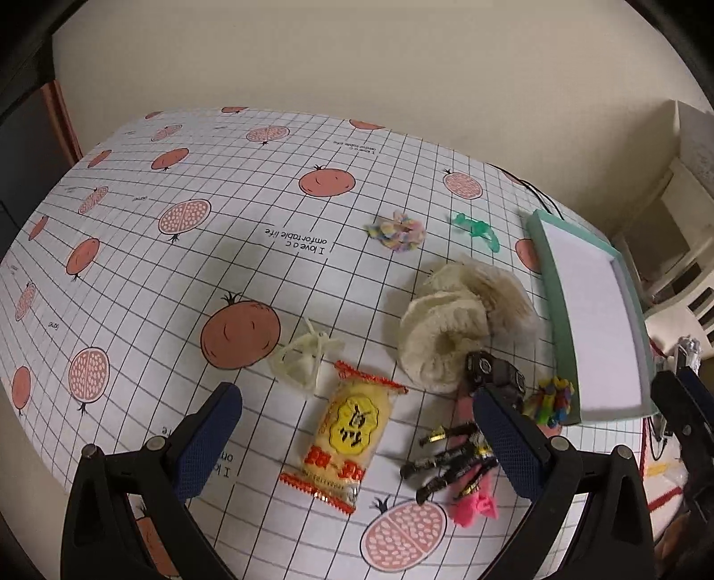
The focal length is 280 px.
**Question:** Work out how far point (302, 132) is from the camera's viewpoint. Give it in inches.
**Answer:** 15.1 in or so.

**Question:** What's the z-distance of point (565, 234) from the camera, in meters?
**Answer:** Somewhere near 0.330 m.

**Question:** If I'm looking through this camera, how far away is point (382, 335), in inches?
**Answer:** The depth is 9.1 in.

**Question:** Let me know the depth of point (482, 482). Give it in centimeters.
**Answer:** 16.0 cm from the camera.

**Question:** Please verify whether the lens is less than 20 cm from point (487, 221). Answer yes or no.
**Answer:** no

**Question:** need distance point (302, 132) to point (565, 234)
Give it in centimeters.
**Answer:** That's roughly 46.0 cm.

